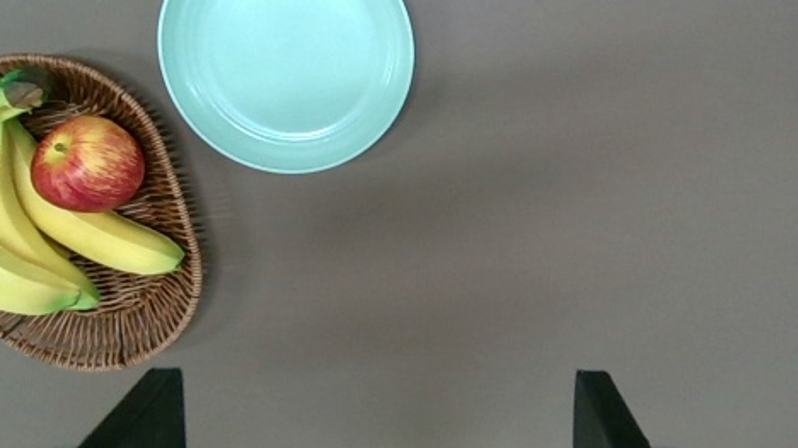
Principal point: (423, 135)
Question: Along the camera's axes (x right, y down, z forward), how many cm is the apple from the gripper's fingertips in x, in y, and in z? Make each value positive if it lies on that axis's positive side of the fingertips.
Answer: -23.4, -4.2, 31.8

